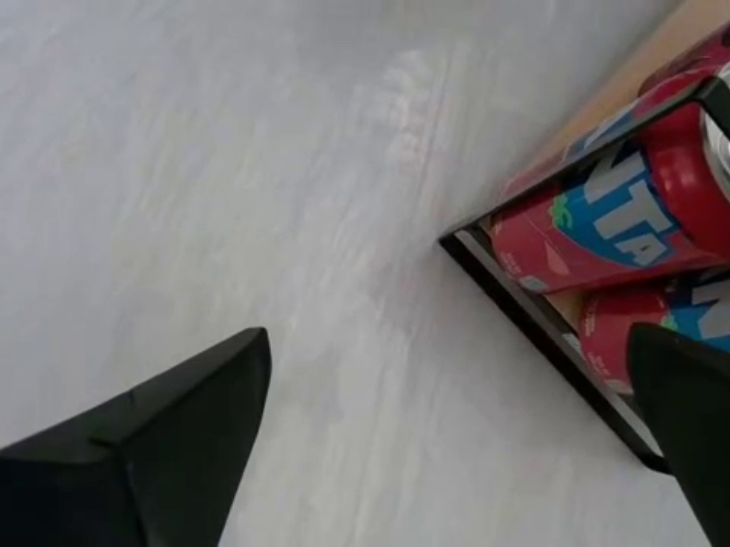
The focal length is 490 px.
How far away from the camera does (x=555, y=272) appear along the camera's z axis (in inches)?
8.05

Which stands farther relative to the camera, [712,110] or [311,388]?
[311,388]

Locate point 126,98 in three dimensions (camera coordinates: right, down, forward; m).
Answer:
(-0.118, -0.088, 0.252)

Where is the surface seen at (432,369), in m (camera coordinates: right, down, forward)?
(0.038, 0.053, 0.270)

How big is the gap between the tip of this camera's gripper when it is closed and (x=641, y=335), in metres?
0.04

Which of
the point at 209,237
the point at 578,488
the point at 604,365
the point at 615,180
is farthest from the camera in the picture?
the point at 578,488

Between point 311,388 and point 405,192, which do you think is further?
point 405,192

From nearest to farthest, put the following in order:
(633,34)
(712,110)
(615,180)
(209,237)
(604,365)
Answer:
(712,110), (615,180), (604,365), (209,237), (633,34)

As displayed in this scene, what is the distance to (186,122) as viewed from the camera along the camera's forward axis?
257 millimetres

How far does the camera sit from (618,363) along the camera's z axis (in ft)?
0.71

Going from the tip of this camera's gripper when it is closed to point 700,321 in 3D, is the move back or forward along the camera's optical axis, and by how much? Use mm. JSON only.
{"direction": "forward", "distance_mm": 59}

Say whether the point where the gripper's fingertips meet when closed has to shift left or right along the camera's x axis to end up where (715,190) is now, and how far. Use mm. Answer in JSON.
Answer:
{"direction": "right", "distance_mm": 83}

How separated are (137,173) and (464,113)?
18.9 centimetres

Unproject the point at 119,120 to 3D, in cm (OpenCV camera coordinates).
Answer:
(-12.1, -7.6, 24.9)

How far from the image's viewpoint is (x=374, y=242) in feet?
0.90

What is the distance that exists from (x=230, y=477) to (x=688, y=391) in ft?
0.27

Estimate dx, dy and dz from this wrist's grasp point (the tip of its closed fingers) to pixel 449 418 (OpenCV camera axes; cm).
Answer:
(2.9, 6.2, 15.9)

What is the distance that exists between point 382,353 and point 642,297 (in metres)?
0.13

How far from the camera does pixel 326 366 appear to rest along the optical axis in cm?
25.5

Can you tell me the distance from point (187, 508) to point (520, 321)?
0.24 m

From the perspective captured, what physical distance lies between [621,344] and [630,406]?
2.55 inches

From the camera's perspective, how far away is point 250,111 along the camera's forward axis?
0.27 meters

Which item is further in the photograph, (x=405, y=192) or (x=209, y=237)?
(x=405, y=192)

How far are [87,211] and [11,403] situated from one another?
3.52 inches

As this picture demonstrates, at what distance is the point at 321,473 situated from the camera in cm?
24.6

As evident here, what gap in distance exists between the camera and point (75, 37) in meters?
0.25

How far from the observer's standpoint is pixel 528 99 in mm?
317
